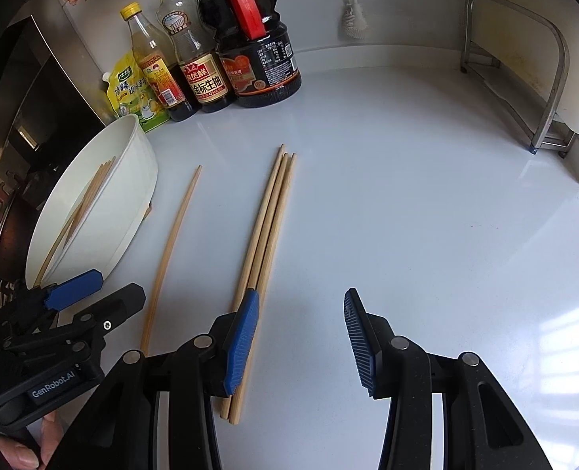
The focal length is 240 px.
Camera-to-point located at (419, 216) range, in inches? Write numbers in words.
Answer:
Seven inches
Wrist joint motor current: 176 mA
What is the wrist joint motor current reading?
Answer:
176 mA
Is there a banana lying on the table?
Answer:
No, there isn't.
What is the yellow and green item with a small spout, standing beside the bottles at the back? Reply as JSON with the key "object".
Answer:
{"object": "squeeze pouch"}
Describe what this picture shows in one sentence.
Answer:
Black robot grippers with blue parts reach over a pale work surface where thin wooden sticks lie near a white container, with bottles and a jar of condiments at the back.
